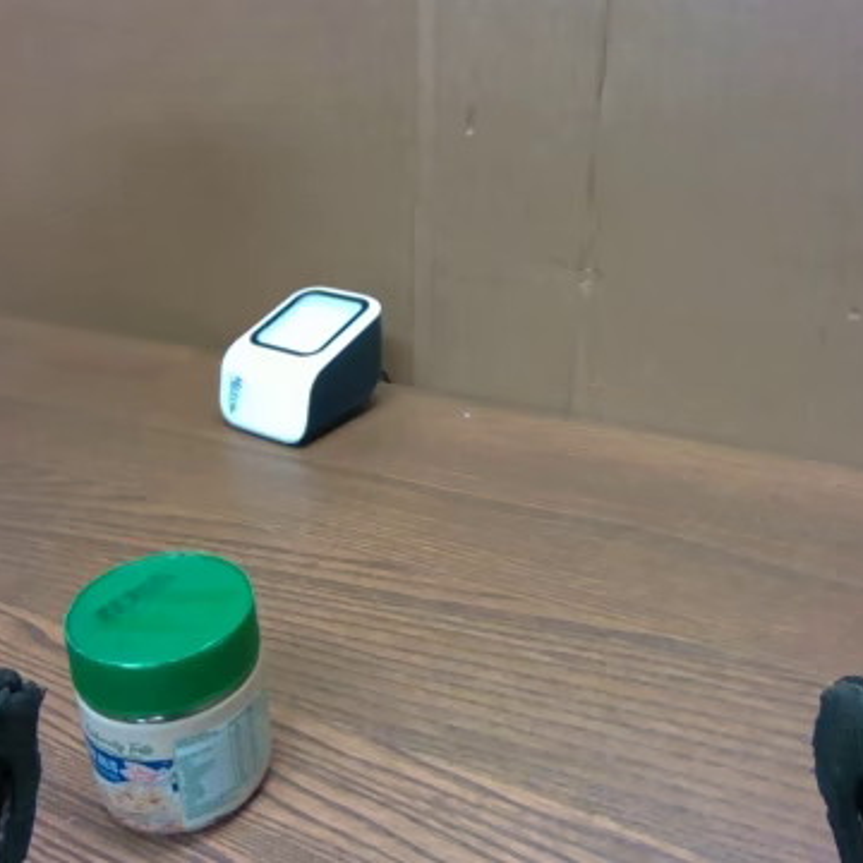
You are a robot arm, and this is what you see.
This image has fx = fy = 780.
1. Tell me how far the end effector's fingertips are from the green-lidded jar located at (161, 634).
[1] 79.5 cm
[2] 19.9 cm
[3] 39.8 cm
2
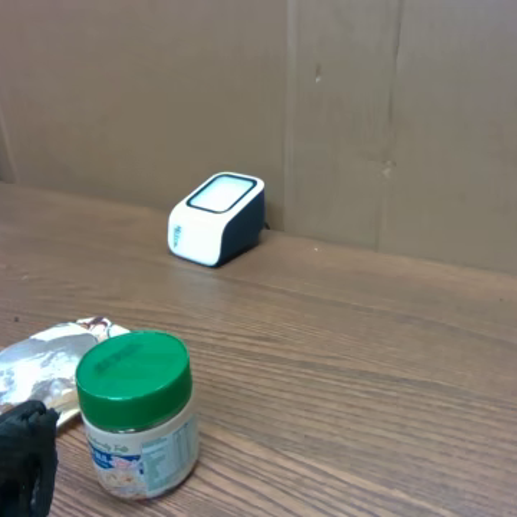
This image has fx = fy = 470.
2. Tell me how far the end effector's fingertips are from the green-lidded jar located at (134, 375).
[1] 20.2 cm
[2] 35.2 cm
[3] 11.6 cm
1
